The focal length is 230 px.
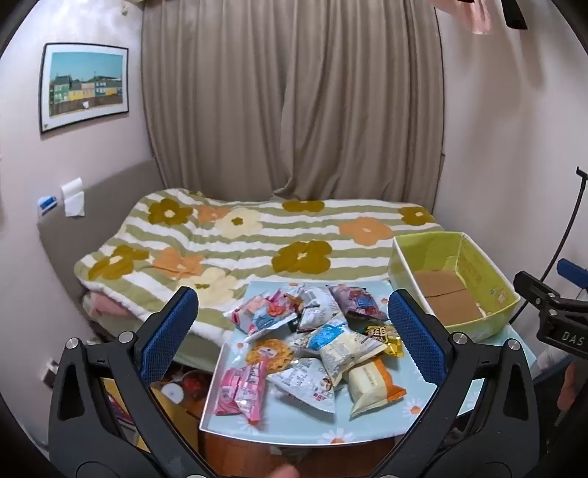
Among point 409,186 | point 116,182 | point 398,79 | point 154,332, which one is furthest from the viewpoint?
point 409,186

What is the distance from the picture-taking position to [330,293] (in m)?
0.469

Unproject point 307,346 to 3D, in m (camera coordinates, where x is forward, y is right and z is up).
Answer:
(0.359, 0.023, -0.215)

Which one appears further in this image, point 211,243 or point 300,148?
point 300,148

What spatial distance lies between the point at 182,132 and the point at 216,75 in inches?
18.99

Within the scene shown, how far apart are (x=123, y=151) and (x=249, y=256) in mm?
1115

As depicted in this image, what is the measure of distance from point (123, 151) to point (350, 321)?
157.5 centimetres

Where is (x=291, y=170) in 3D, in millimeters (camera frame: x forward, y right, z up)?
(1438, -16, 359)

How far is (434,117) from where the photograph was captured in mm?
1231

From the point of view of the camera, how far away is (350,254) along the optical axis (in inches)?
40.95

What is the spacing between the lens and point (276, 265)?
98.0 cm

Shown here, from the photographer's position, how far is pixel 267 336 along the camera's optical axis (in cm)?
44.7

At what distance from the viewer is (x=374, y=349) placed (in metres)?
0.332

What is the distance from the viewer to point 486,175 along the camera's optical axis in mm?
889

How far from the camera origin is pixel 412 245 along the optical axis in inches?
22.81

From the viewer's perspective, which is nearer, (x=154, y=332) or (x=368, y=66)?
(x=154, y=332)

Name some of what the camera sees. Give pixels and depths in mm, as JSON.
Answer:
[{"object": "striped floral quilt", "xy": [257, 235], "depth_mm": 1220}, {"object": "pink striped packet", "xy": [243, 393], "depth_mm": 277}]

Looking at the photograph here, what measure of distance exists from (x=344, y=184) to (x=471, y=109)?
3.427 feet
